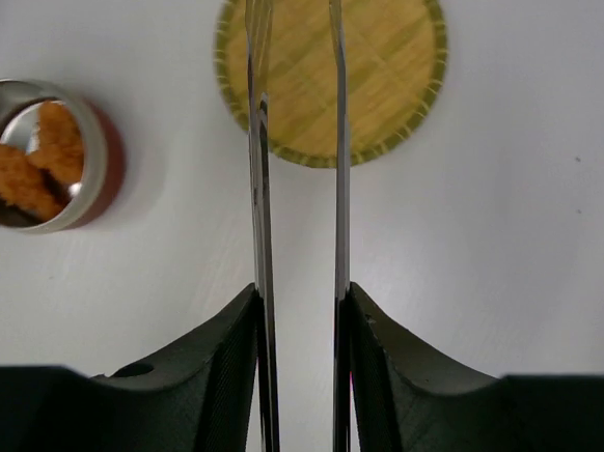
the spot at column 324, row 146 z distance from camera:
32 centimetres
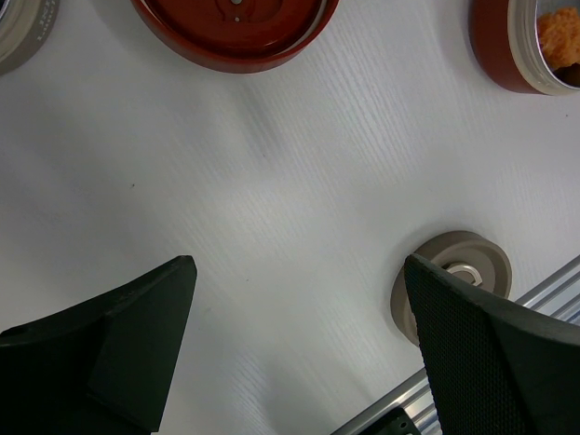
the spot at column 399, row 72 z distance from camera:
25 centimetres
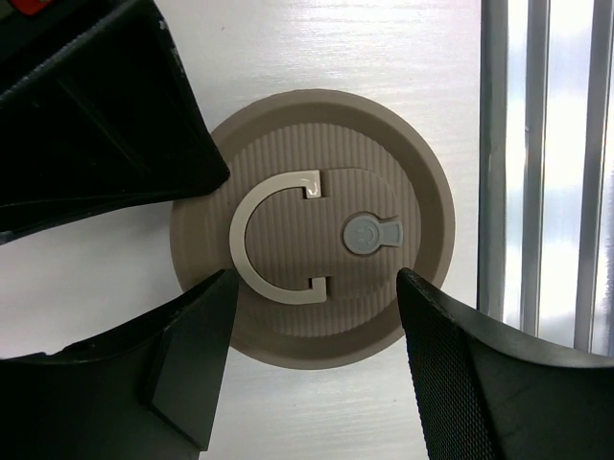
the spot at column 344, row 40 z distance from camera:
15 centimetres
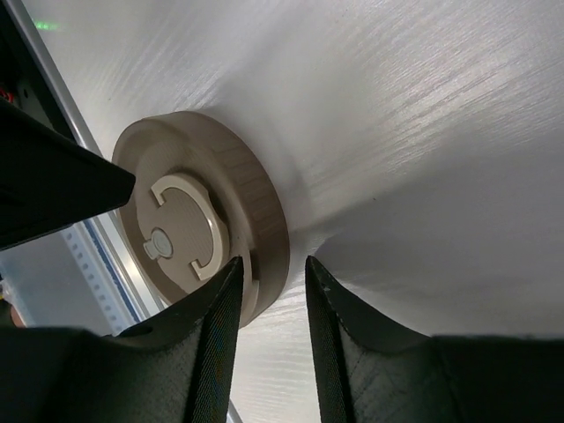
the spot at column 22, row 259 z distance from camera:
47 centimetres
